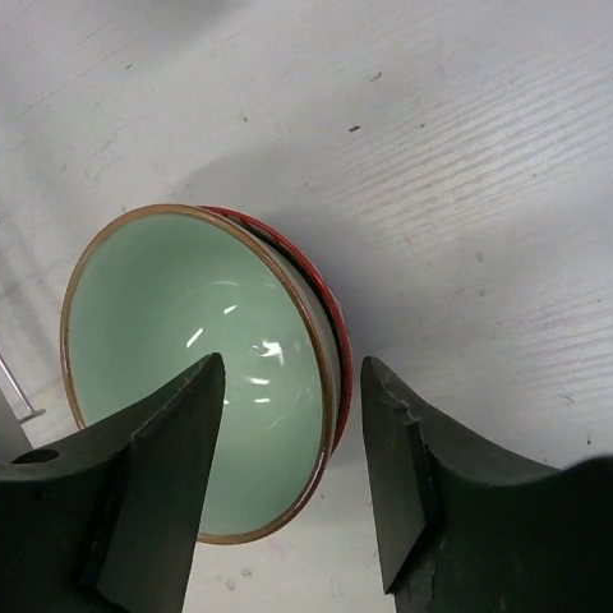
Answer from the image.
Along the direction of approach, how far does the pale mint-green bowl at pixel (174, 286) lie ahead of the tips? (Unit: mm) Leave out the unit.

57

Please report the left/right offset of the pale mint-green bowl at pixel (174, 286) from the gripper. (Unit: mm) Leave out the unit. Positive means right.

-51

